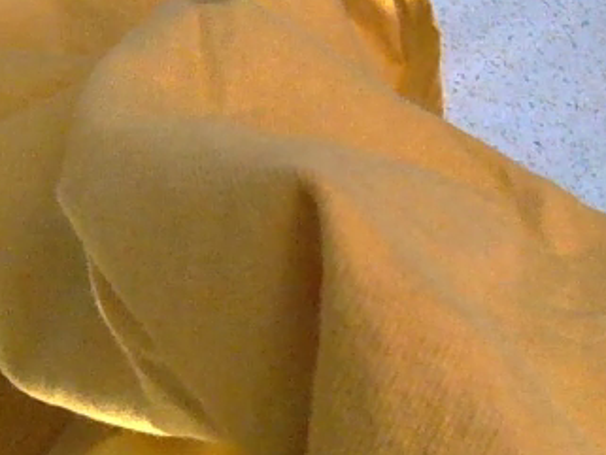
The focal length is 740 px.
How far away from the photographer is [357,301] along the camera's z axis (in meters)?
0.069

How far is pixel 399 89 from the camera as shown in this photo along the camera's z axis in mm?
324

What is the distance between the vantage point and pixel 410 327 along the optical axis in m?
0.068

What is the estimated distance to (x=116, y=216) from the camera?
94mm

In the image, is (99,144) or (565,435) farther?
(99,144)

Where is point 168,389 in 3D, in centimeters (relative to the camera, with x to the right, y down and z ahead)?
(-1.7, 2.1, 9.3)

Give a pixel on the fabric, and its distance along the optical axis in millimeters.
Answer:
(265, 236), 81 millimeters

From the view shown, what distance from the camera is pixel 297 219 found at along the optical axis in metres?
0.079

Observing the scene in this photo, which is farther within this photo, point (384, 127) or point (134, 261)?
point (384, 127)

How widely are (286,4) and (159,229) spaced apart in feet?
0.289

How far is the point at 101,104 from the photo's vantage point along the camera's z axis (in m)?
0.111

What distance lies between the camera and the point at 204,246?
0.085 meters

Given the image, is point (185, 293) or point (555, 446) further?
point (185, 293)

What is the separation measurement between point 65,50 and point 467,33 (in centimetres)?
21.7

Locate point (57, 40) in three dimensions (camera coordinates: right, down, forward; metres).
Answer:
(-0.074, -0.056, 0.222)

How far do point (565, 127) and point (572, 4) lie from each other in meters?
0.100

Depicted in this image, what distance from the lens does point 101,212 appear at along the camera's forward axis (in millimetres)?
95
